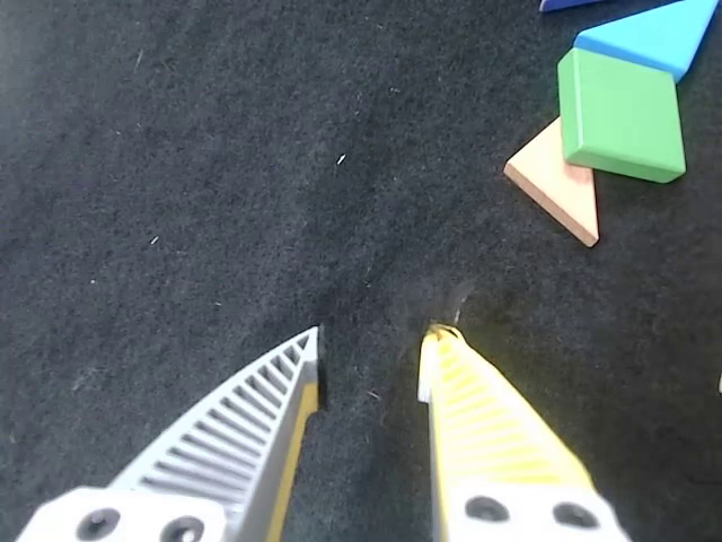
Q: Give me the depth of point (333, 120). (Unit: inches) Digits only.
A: 6.7
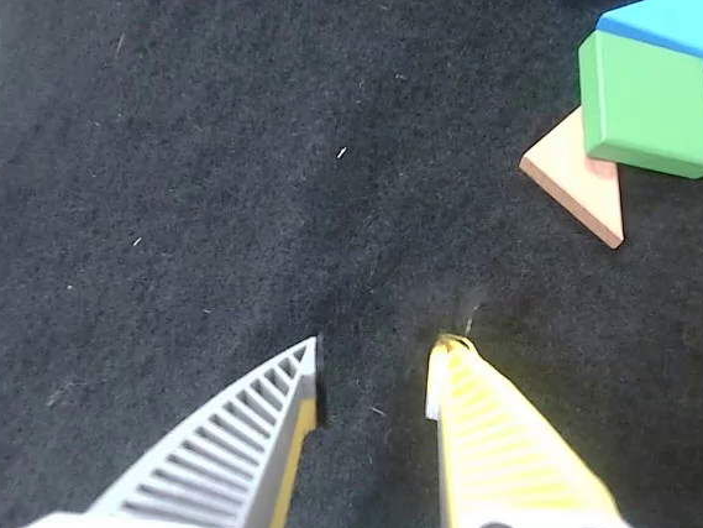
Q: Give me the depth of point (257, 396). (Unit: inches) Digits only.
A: 4.3
